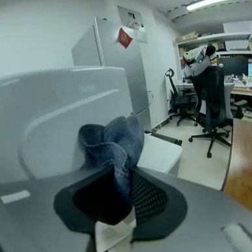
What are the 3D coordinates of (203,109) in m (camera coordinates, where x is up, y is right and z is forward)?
(0.180, 0.915, 0.970)

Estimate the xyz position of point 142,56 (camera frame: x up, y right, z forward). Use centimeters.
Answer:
(103.6, 25.4, 126.0)

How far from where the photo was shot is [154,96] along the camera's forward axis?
1616mm

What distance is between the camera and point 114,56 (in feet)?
2.081

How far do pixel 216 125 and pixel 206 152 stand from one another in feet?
1.380

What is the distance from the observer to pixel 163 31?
1.682 m

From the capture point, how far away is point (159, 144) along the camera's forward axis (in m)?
0.340

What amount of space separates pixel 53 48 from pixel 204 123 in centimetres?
198.0

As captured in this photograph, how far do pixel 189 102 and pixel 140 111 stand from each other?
1189 mm

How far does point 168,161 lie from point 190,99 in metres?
1.752

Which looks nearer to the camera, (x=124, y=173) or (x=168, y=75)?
(x=124, y=173)

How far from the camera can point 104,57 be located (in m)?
0.583

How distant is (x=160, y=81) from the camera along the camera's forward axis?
165.7 cm

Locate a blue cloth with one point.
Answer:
[110, 140]

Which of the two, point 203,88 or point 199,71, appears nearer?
point 199,71

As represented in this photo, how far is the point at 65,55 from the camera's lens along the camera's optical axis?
2.881 ft

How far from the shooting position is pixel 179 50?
205.9 cm

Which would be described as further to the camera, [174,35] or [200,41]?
[174,35]
